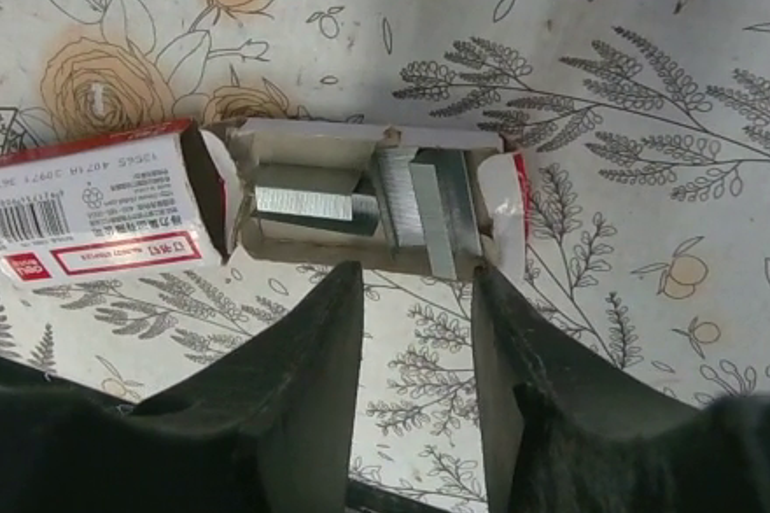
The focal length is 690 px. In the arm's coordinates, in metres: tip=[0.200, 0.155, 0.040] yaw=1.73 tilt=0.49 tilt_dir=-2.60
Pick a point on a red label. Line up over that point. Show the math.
Red label: pixel (25, 265)
Spot straight below the gripper: (437, 225)
Error right in the image: about -0.116 m
Error up in the image: about -0.019 m
Image right, in the arm's axes = (cos(yaw), sin(yaw)) = (cos(1.73), sin(1.73)) = (-0.159, 0.987)
Image up, in the arm's axes = (-sin(yaw), cos(yaw)) = (-0.987, -0.159)
Move = error right * image right + error up * image up = -0.116 * (-0.159, 0.987) + (-0.019) * (-0.987, -0.159) = (0.037, -0.111) m
New position = tip + move = (0.200, 0.155) + (0.037, -0.111) = (0.237, 0.044) m
Distance to move = sqrt(0.037^2 + (-0.111)^2) = 0.117 m
Lined up to begin with (within 0.02 m)? 0.117 >= 0.02, so no
